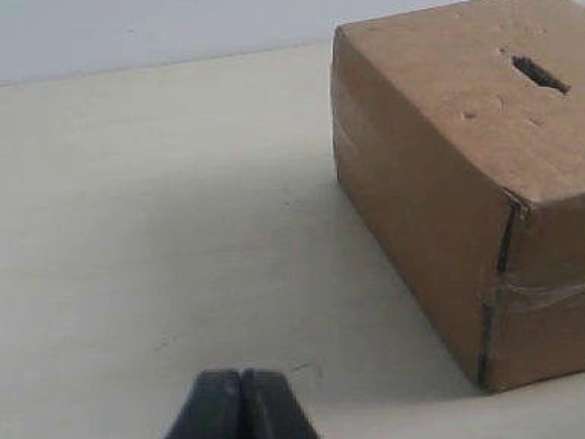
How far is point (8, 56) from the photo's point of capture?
2.075 feet

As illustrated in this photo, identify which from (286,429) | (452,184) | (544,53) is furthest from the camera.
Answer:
(544,53)

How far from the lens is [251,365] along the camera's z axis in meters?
0.359

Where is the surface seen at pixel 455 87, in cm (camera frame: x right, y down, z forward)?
(7.5, -6.1, 35.6)

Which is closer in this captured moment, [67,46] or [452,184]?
[452,184]

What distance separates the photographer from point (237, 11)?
25.68 inches

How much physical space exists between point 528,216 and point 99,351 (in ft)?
0.709

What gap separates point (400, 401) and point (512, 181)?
0.113m

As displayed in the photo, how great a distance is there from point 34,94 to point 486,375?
46.0cm

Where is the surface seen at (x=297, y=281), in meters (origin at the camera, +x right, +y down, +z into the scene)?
(0.002, 0.034, 0.409)

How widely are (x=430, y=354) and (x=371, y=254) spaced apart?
0.082m

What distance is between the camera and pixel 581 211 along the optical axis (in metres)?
0.280

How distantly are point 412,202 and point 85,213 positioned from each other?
221 mm

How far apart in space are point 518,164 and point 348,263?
0.472 ft

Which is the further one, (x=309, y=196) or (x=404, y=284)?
(x=309, y=196)

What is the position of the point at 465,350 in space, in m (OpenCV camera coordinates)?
(0.076, 0.057, 0.335)

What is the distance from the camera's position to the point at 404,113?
35.4 cm

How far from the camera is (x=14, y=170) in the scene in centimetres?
52.4

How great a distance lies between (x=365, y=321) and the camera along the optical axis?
1.248 feet

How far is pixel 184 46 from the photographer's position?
0.660 metres

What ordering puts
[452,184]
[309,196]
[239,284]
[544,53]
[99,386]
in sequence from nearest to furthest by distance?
1. [452,184]
2. [99,386]
3. [544,53]
4. [239,284]
5. [309,196]

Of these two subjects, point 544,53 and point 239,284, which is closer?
point 544,53

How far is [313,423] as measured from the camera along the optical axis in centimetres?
32.8
